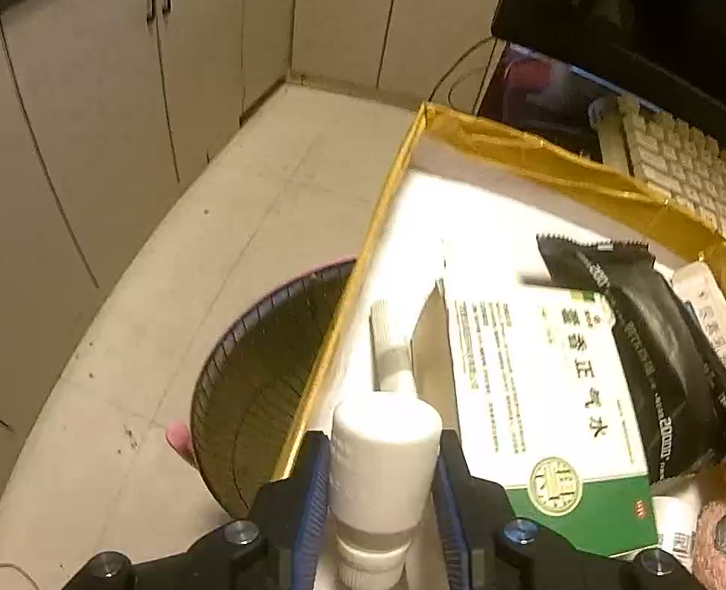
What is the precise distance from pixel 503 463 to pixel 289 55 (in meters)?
1.740

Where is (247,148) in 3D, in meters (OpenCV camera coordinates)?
(-0.372, -0.471, 1.382)

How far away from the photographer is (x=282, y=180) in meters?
1.315

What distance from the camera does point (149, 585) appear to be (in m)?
0.062

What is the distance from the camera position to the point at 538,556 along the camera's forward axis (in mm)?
65

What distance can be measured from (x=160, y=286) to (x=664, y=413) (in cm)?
109.1

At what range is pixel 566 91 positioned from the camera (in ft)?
1.162

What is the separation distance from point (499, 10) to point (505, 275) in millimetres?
229

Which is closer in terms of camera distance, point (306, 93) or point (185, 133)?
point (185, 133)

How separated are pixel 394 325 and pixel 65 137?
80.8cm

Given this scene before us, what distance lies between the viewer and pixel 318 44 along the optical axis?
4.875 ft

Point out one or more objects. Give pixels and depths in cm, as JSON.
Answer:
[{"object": "green-and-white carton", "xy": [538, 412], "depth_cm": 13.2}, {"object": "gold-rimmed box", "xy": [531, 145], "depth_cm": 23.9}, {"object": "white bottle", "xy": [383, 464], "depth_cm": 9.5}]

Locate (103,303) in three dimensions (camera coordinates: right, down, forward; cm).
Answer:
(-63.2, 1.2, 98.3)

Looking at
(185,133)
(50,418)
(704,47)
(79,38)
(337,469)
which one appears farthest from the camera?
(185,133)

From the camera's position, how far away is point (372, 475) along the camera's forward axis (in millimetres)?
97

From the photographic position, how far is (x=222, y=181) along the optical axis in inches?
50.41

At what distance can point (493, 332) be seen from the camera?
14.8 cm

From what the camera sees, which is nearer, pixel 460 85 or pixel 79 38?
pixel 79 38
